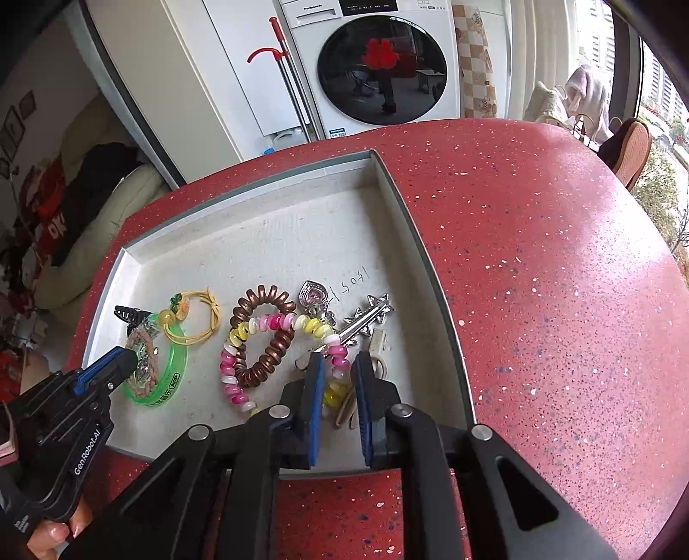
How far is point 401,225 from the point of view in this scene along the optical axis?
162 millimetres

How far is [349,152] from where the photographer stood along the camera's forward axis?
26.6cm

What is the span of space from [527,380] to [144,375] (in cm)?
25.6

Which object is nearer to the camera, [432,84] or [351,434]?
[351,434]

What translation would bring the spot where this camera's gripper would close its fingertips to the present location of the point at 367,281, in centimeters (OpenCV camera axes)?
(1.8, -4.5, 3.6)

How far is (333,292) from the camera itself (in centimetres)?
16.6

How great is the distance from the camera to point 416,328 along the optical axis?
0.462ft

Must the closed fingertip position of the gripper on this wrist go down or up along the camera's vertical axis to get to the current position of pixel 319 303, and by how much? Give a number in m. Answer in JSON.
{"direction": "up", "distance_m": 0.031}

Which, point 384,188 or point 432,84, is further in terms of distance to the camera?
point 432,84

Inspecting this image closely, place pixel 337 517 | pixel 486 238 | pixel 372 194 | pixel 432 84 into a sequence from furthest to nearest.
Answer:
pixel 432 84 → pixel 372 194 → pixel 486 238 → pixel 337 517

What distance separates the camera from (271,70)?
73.5cm

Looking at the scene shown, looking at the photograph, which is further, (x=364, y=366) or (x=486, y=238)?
(x=486, y=238)

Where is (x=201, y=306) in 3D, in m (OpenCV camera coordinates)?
(-0.107, 0.009, 0.189)

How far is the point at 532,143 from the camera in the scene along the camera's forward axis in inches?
8.47

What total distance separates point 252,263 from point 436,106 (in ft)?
3.571

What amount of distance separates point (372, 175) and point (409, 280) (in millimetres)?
106

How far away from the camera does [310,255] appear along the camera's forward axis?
7.43 inches

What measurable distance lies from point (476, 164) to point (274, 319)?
23.1cm

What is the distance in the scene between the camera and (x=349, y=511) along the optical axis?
10.1 cm

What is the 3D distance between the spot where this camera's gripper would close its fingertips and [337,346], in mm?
11

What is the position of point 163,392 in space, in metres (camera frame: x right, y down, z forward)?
(-0.120, 0.067, 0.145)

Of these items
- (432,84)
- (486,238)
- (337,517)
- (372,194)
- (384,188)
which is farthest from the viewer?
(432,84)

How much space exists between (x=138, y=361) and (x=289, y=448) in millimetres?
180

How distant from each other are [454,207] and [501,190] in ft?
0.185

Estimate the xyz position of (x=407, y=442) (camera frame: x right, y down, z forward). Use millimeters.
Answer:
(19, 41, 63)

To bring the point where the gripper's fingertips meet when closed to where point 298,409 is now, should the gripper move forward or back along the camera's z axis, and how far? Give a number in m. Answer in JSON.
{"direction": "back", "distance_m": 0.050}

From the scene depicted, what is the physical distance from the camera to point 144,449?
135 mm
